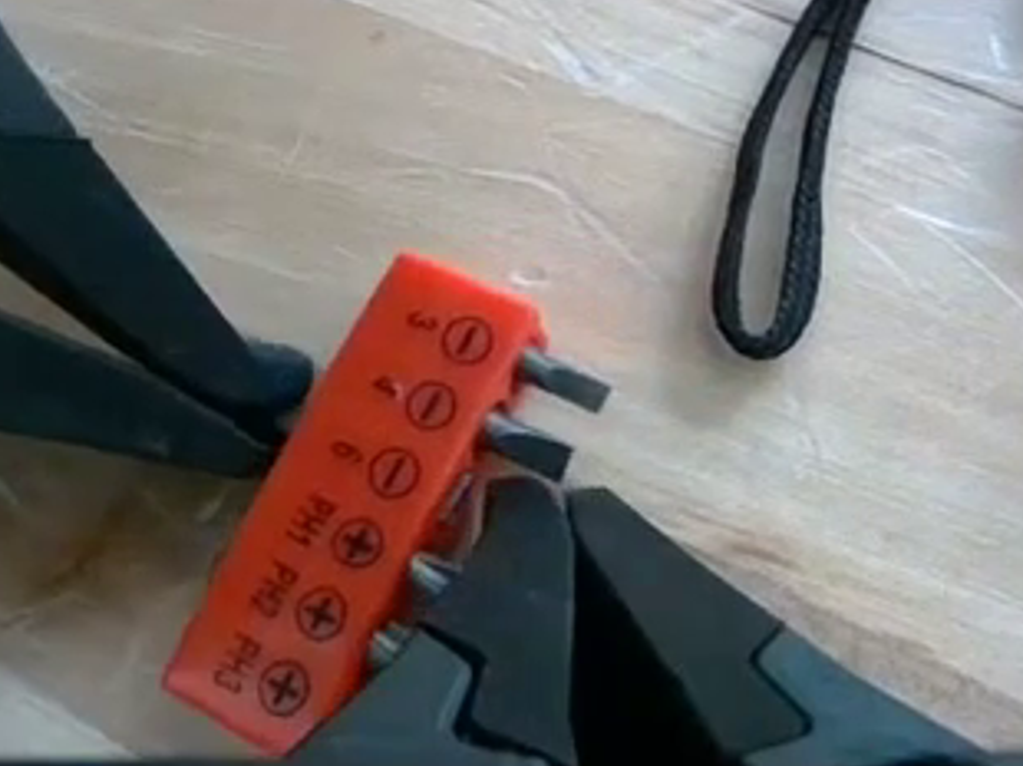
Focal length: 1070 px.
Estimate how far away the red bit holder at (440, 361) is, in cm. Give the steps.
Physical size ≈ 5.0 cm
Opposite edges: (246, 738), (520, 298)
Apparent size = √((520 - 246)² + (738 - 298)²) = 518 px
Depth = focal length · physical size / apparent size = 1070 · 5.0 / 518 = 10.3 cm
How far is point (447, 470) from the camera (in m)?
0.103
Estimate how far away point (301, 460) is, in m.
0.106
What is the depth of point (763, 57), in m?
0.126
